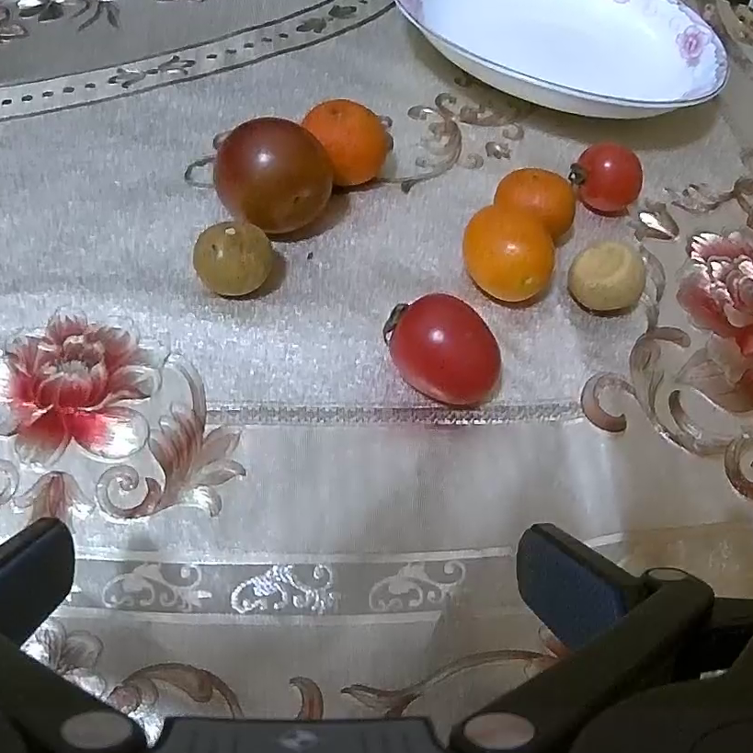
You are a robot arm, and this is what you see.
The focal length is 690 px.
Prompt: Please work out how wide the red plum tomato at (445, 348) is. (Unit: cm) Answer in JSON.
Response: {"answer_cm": 3.0}

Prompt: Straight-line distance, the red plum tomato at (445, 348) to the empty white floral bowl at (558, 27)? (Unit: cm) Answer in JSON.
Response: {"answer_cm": 25.1}

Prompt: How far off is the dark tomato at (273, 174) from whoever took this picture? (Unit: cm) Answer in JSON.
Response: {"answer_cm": 21.9}

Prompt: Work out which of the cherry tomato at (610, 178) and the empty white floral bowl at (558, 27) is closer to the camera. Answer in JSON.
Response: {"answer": "cherry tomato"}

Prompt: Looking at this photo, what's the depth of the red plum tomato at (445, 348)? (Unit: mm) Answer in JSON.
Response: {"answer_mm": 193}

